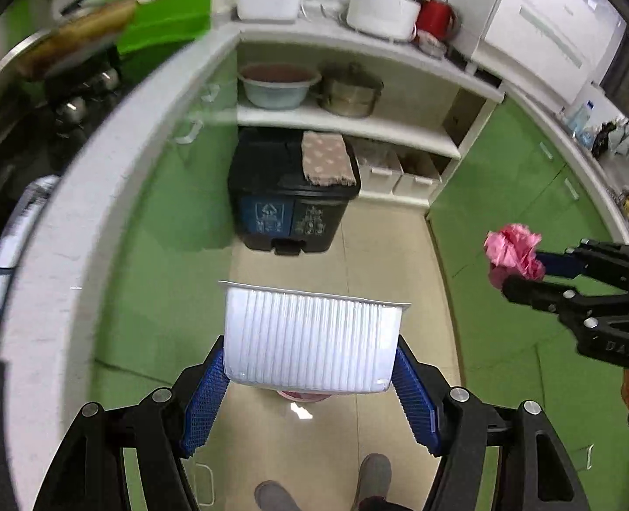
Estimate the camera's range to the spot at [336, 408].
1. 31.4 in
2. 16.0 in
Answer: 1
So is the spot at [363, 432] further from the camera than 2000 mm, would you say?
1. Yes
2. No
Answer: 2
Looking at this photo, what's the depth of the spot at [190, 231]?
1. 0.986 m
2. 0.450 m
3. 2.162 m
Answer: 2
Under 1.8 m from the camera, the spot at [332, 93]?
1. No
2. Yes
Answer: 2
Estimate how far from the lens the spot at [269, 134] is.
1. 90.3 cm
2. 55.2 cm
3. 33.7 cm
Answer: 1
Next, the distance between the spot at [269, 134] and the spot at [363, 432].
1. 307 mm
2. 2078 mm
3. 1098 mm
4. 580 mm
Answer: 3
